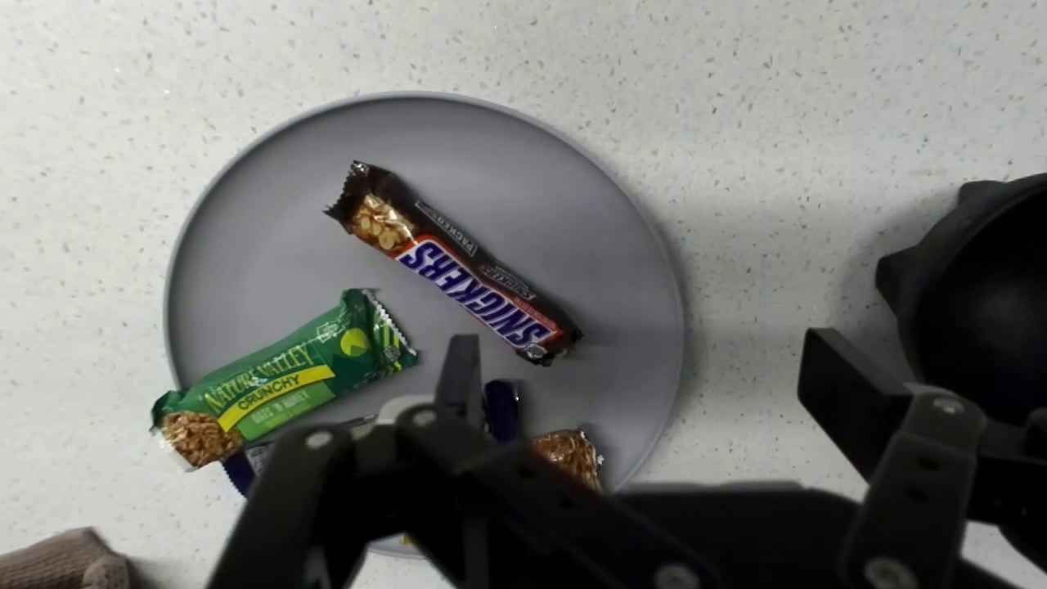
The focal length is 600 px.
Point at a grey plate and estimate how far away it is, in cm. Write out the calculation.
Location: (267, 260)
Opposite edges: (189, 219), (683, 324)
Span in the image = sqrt((683 - 189)^2 + (324 - 219)^2) = 505 px
Actual span ≈ 24.5 cm
Depth = focal length * actual span / span in the image = 600 * 24.5 / 505 = 29.1 cm
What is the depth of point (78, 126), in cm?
28.1
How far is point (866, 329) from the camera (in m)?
0.325
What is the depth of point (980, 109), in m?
0.284
